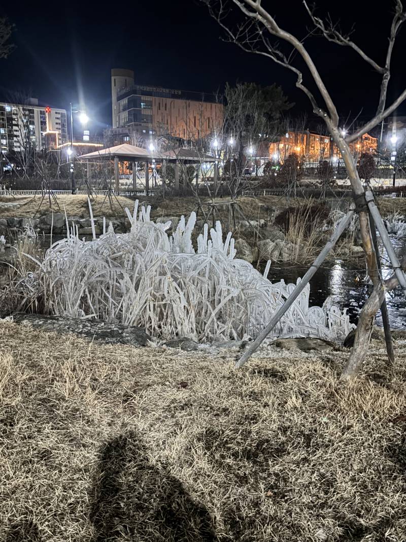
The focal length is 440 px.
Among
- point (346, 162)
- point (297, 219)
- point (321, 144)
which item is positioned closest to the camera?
point (346, 162)

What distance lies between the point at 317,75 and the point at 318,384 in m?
1.93

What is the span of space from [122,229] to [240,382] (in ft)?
34.8

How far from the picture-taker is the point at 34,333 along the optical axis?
3721mm

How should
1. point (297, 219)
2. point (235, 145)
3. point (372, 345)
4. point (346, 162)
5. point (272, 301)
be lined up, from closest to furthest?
point (346, 162) → point (372, 345) → point (272, 301) → point (297, 219) → point (235, 145)

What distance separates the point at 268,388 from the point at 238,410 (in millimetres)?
312

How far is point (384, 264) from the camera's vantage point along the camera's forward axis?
10.5 meters

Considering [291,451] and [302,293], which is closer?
[291,451]

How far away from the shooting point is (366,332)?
106 inches

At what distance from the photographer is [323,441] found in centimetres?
209

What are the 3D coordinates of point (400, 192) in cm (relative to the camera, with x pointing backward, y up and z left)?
(-2014, 357, -897)

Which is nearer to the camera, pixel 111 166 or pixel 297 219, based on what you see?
pixel 297 219

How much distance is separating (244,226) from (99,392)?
10.9 metres

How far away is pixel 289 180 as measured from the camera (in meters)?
18.5

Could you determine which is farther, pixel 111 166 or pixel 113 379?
pixel 111 166

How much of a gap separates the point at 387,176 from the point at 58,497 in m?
33.3

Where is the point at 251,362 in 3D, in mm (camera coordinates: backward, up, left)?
(-3072, -635, -335)

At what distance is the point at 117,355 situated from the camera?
323cm

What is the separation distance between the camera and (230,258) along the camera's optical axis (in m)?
4.63

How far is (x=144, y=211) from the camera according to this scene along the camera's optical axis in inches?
207

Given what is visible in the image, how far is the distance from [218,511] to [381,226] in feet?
5.93

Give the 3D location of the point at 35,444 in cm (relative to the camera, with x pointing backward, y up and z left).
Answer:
(-202, -79, 76)

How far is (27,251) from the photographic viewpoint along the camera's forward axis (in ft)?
22.6
